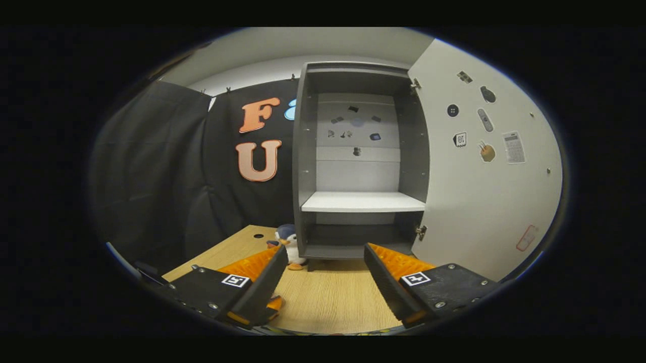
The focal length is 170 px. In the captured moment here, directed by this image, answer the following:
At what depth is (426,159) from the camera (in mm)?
429

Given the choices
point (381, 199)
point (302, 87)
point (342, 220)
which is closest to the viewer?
point (302, 87)

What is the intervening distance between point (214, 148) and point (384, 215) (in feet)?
4.055

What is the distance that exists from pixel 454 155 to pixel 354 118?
21.90 inches

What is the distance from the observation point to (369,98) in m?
0.701

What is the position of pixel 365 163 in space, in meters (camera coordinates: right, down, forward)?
(0.192, -0.117, 0.733)

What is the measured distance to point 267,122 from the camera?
936mm

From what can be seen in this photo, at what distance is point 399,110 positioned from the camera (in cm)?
62.8

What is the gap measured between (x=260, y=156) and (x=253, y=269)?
98.5 centimetres

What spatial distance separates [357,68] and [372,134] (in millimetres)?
369

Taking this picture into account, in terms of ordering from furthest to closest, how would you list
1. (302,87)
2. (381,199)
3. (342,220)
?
(342,220)
(381,199)
(302,87)

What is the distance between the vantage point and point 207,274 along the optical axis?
64mm

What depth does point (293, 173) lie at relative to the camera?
16.35 inches

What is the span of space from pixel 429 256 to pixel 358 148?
1.937 ft

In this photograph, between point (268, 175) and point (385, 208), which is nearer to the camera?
point (385, 208)

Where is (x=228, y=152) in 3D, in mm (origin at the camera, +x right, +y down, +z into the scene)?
(-677, -269, 974)

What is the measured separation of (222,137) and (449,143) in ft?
4.193

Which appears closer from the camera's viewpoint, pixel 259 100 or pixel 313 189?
pixel 313 189

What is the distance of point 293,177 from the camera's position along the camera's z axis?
417 mm

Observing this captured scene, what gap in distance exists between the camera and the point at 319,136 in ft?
2.411

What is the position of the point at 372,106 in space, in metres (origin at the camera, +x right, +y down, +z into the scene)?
(0.247, -0.457, 0.706)

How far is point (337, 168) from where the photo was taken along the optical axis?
0.744 m
